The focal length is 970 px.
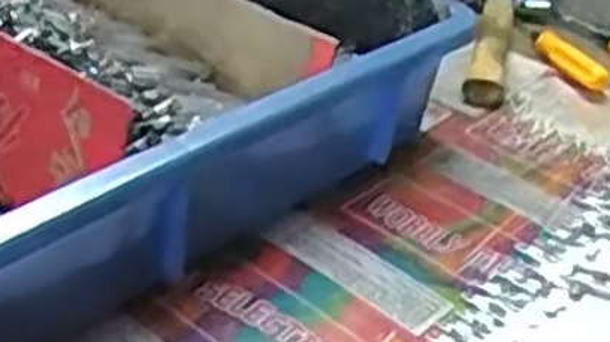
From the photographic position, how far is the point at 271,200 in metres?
0.457

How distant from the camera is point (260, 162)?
0.422 metres

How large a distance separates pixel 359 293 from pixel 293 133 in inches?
3.05

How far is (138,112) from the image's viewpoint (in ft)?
1.307

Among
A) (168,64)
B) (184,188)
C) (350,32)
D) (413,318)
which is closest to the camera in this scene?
(184,188)

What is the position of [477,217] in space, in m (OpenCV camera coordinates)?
(0.087, 0.023, 0.496)

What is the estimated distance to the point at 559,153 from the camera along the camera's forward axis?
0.554 metres

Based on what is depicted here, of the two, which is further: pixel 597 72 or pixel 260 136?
pixel 597 72

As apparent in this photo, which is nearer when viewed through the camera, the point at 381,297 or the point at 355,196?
the point at 381,297

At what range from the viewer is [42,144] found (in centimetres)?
41.9

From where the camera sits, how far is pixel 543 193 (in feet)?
1.707

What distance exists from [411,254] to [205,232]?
104 mm

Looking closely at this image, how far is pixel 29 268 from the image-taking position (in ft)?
1.099

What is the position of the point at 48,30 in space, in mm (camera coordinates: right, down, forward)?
(-116, -64, 433)

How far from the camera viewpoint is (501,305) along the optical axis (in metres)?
0.420

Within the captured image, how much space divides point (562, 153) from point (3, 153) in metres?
0.307

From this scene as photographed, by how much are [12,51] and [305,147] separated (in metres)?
0.137

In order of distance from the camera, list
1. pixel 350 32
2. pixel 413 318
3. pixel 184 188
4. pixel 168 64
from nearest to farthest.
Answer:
pixel 184 188, pixel 413 318, pixel 168 64, pixel 350 32

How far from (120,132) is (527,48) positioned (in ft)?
1.180

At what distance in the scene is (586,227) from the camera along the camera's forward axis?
47.8 cm

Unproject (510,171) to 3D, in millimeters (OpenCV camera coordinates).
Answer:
(111, 0, 534)

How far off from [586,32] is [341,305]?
0.340 meters

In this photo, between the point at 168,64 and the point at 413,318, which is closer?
the point at 413,318
